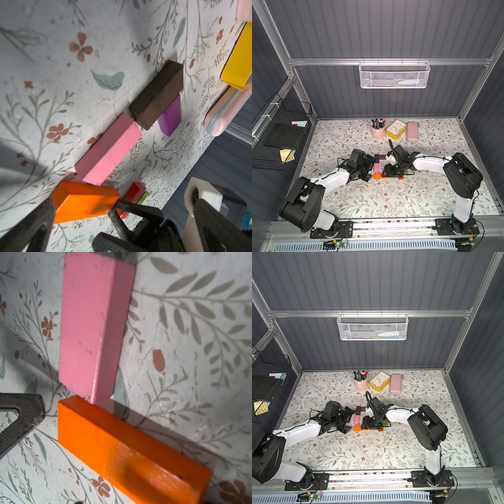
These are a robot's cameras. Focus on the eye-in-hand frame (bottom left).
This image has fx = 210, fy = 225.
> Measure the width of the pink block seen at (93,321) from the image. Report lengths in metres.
0.031 metres
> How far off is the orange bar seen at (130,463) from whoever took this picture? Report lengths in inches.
3.7 inches
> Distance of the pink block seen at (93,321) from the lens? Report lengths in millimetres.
90 millimetres
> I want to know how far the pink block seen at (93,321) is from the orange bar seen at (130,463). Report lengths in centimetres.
6.0 centimetres
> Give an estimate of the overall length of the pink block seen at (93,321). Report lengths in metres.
0.059 metres
